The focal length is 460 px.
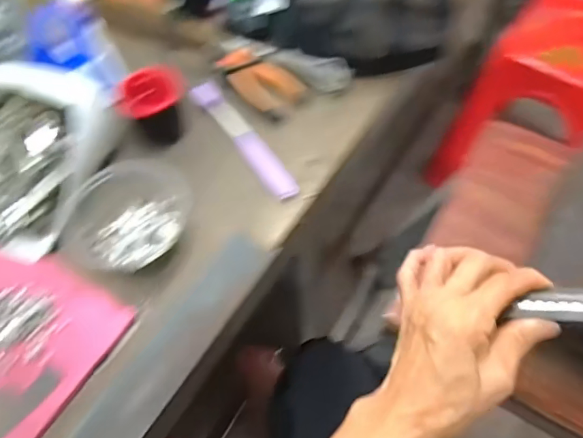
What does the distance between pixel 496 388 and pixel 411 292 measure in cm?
8.2

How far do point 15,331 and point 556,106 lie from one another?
3.512 ft

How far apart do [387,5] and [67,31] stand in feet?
1.25

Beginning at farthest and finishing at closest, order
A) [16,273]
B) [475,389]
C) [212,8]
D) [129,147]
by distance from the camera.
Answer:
1. [212,8]
2. [129,147]
3. [16,273]
4. [475,389]

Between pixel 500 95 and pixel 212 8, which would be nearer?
pixel 212 8

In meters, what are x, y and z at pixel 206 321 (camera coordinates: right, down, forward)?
(-0.077, 0.093, 0.419)

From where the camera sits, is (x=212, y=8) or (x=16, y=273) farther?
(x=212, y=8)

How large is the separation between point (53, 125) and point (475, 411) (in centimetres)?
43.5

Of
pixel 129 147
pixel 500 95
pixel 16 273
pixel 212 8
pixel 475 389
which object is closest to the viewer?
pixel 475 389

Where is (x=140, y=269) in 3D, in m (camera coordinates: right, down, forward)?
(-0.139, 0.046, 0.424)

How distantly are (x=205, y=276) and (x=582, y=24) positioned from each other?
101.0 centimetres

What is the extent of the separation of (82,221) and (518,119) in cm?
122.0

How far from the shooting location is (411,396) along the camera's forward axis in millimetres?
283

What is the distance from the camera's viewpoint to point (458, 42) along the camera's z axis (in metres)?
1.28

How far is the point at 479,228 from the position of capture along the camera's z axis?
0.47 m

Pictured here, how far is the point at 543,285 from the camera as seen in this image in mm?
302

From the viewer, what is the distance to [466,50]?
129.0cm

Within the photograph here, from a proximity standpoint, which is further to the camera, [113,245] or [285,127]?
[285,127]

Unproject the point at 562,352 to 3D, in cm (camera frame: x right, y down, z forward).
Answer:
(23.5, 11.5, 39.8)

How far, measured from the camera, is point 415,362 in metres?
0.29

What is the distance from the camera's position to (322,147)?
1.675ft

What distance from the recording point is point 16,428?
1.187 ft

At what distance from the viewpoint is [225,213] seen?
46.8 centimetres
